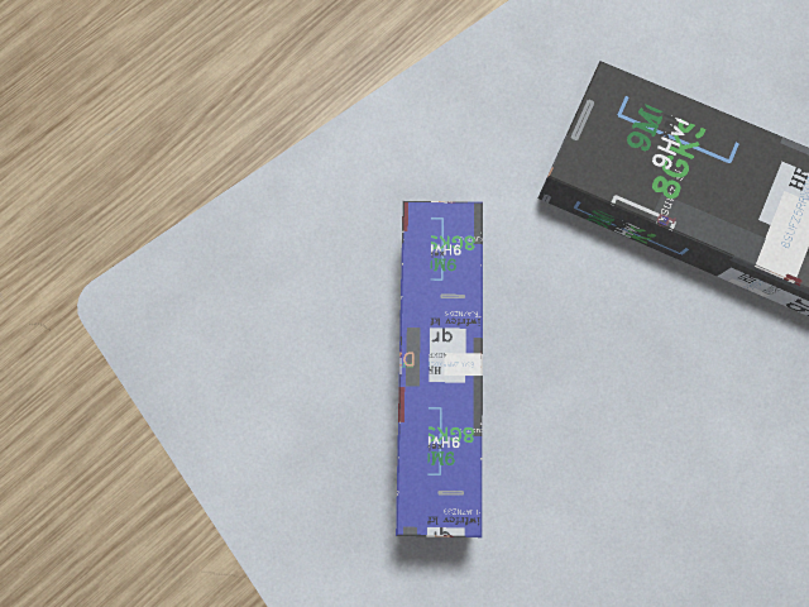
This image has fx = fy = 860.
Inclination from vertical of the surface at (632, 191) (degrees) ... 90°
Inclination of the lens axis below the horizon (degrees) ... 79°
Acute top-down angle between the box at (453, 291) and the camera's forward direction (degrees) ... 4°
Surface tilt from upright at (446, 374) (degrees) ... 90°
